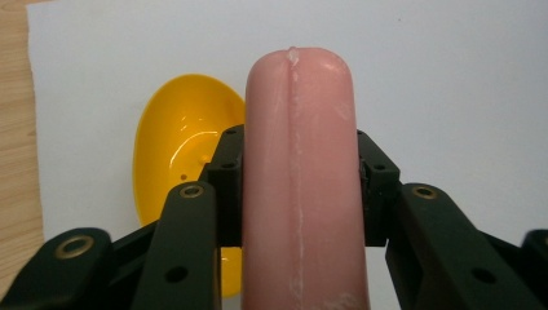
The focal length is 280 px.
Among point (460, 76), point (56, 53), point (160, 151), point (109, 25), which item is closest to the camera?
point (160, 151)

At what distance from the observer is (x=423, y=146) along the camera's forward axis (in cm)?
23.6

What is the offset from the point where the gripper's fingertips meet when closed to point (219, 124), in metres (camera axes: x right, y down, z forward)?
(-0.042, -0.016, 0.082)

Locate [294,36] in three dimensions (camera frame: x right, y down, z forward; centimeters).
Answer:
(2.0, -11.9, 28.0)

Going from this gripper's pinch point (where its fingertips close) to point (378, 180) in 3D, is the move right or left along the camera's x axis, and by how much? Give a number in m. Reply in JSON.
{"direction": "right", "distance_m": 0.023}

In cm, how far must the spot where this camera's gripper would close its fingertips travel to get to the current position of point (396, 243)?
5.2

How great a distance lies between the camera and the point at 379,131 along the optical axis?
238 millimetres

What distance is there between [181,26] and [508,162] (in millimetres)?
319

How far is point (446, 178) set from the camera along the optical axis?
0.224m

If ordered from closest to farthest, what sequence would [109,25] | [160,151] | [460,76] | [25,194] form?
[160,151] → [25,194] → [109,25] → [460,76]

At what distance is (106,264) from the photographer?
5.8 cm

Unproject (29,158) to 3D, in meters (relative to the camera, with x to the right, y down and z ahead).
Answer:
(-0.186, 0.002, 0.212)

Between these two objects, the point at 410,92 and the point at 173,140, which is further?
the point at 410,92

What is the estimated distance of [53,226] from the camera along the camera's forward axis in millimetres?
175

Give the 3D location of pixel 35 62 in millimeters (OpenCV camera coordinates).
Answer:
(-198, -77, 230)

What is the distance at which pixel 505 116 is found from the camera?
261mm

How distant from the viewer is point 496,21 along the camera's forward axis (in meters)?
0.329

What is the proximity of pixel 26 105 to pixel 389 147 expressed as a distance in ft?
0.989

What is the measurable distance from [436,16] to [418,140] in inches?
7.16

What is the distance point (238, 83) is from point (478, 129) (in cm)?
21.9

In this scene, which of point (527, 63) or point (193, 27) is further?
point (527, 63)

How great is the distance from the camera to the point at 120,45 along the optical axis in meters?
0.250

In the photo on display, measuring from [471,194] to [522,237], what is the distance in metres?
0.044

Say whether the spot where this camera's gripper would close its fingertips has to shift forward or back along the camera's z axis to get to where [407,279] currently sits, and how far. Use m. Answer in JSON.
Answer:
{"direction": "back", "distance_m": 0.039}

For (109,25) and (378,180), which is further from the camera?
(109,25)

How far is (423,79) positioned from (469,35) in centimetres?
10.4

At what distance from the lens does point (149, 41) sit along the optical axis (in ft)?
0.841
